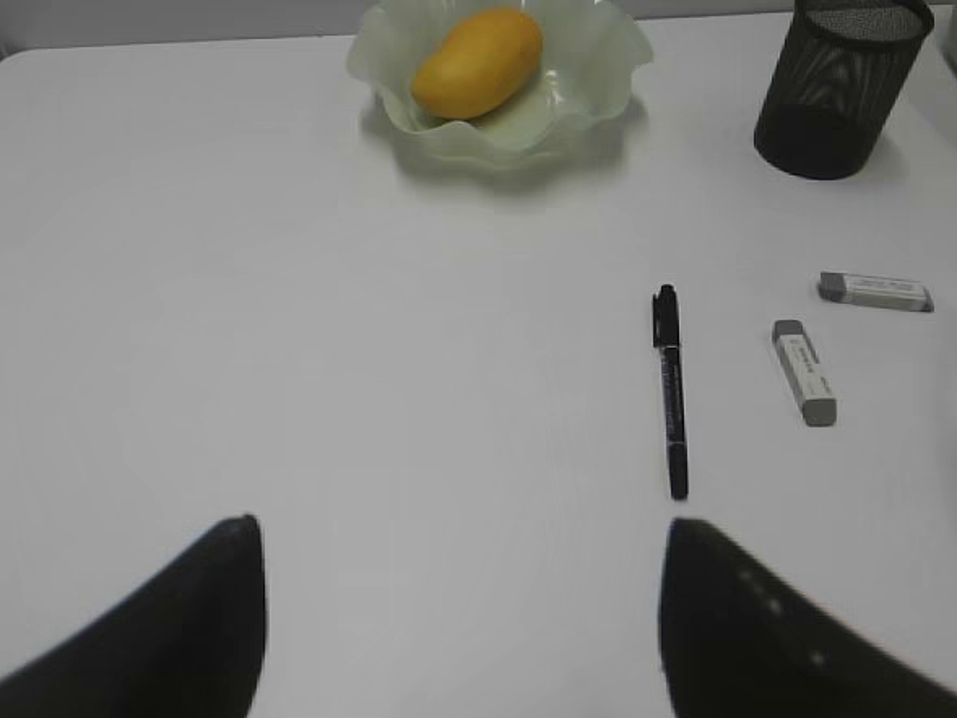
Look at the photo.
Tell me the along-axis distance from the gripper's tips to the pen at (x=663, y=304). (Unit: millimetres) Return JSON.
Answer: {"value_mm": 350}
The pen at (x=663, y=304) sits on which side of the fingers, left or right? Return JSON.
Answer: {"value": "right"}
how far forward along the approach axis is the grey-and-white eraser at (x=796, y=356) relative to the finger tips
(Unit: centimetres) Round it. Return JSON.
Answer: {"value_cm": 31}
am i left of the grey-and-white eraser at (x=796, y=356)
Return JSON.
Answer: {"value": true}
